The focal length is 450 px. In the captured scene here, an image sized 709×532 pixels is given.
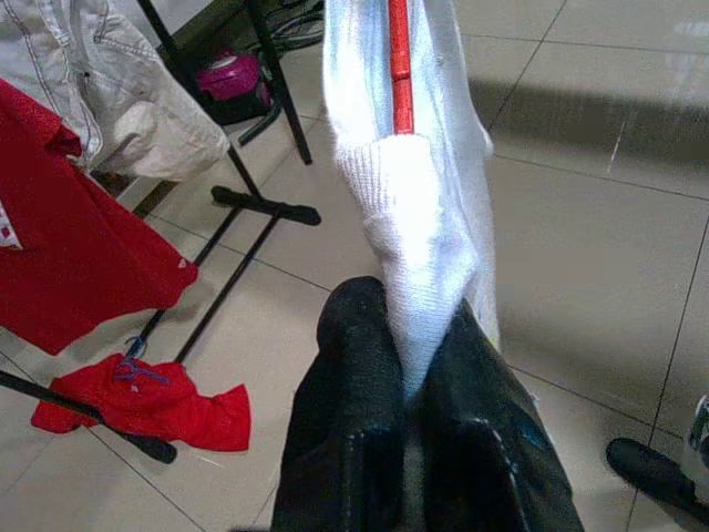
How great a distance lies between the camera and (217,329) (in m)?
1.040

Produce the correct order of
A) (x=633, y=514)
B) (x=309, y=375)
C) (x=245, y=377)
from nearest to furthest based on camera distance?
(x=309, y=375) < (x=633, y=514) < (x=245, y=377)

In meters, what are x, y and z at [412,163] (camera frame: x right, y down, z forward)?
(0.009, -0.016, 0.070)

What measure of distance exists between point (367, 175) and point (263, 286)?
1036 millimetres

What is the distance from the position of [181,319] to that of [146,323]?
9.6cm

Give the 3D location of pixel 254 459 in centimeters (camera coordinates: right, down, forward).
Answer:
(-20.0, 37.6, 86.5)

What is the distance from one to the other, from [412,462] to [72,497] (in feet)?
3.632

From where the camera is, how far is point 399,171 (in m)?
0.069

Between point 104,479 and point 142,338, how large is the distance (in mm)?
298

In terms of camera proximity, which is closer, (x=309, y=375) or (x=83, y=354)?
(x=309, y=375)

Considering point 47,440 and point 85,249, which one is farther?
point 47,440

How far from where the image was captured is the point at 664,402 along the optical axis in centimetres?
77.6

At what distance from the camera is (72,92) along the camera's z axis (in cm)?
68.0

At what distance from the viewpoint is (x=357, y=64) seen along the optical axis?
82 millimetres

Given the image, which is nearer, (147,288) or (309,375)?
(309,375)

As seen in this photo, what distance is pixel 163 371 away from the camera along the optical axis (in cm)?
97.0

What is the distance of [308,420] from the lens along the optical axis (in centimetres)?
6.1

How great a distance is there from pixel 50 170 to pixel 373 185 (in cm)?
70.9

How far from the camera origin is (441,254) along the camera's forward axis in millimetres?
67

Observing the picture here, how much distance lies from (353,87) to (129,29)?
2.470 ft

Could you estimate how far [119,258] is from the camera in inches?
30.21

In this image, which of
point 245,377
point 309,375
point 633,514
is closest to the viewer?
point 309,375

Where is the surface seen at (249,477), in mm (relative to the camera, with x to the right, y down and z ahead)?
(-204, 404, 849)
